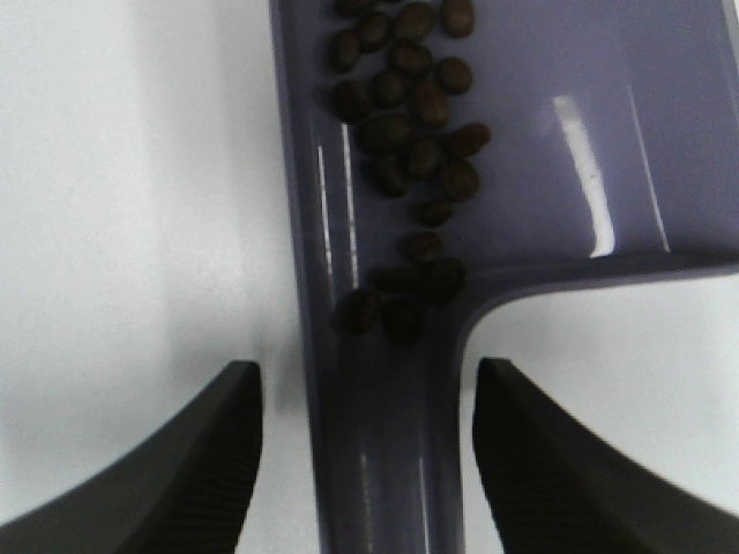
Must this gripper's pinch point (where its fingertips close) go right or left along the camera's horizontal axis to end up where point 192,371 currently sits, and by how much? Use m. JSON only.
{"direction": "left", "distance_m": 0.039}

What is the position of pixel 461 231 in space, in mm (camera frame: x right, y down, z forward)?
(22, -5, 132)

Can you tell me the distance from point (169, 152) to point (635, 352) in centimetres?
11.9

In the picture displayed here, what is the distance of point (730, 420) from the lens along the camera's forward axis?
143mm

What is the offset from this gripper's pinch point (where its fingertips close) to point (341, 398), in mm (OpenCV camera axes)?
(-6, 2, 11)

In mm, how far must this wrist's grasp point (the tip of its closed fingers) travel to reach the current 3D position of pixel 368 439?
17

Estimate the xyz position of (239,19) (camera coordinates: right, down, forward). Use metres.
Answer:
(-0.028, -0.051, 0.125)

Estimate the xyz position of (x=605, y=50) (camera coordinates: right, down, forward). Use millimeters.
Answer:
(56, -47, 134)

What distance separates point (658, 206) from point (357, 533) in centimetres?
10.5

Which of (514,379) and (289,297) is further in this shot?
(289,297)

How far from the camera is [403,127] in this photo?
0.421ft

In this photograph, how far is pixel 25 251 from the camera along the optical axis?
123mm

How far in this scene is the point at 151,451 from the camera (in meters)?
0.082

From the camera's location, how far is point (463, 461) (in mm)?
136

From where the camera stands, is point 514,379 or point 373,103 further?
point 373,103

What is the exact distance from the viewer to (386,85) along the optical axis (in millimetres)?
128

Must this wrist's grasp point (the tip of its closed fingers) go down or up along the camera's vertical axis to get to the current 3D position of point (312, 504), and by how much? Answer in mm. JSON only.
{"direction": "down", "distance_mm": 27}

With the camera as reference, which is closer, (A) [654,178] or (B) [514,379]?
(B) [514,379]

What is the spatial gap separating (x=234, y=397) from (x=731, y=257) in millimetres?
121

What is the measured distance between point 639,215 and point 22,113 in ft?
0.460

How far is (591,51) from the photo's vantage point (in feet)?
0.440

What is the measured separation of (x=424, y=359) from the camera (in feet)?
0.437

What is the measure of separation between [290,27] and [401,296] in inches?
2.56

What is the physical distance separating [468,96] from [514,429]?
75 mm

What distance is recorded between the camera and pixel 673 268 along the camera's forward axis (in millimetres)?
133
